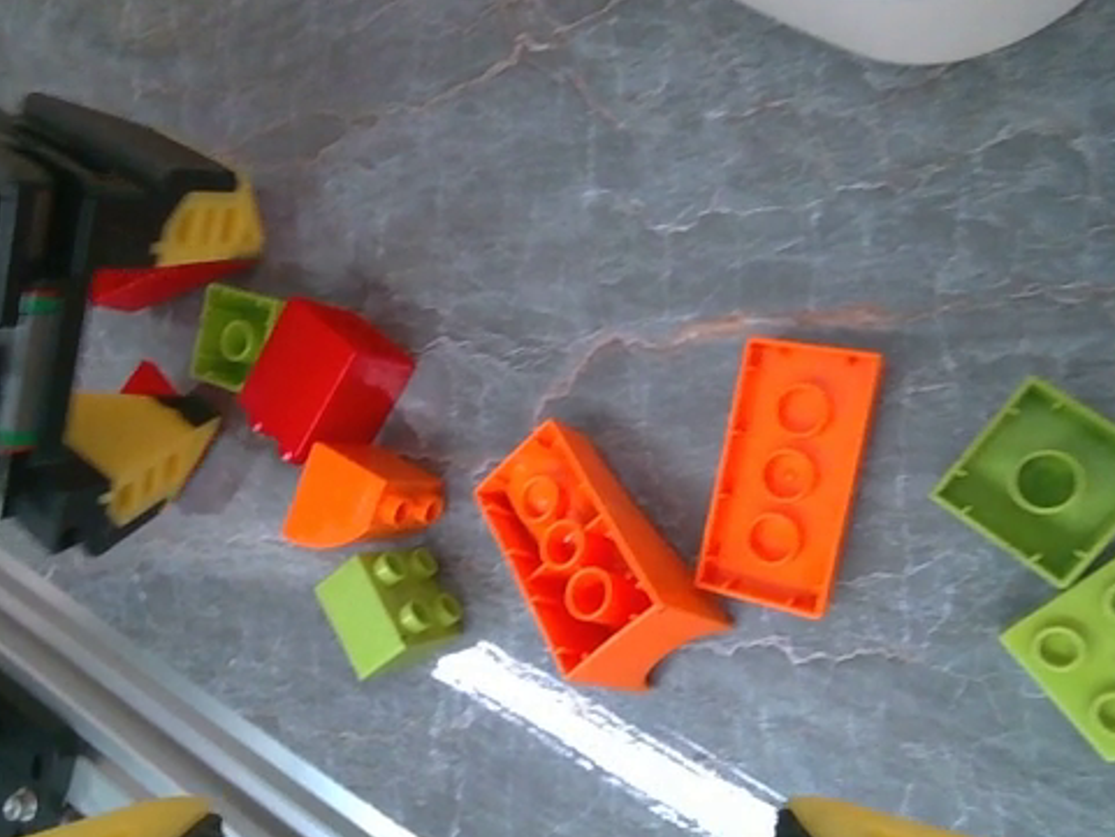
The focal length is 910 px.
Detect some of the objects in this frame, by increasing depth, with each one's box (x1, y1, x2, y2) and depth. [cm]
- orange toy block: [695, 339, 883, 619]; 22.0 cm
- orange toy block: [475, 420, 733, 691]; 22.2 cm
- green toy block: [315, 547, 461, 679]; 25.5 cm
- orange toy block: [283, 443, 445, 549]; 26.2 cm
- red toy block: [236, 299, 415, 464]; 26.5 cm
- green toy block: [190, 285, 285, 392]; 30.0 cm

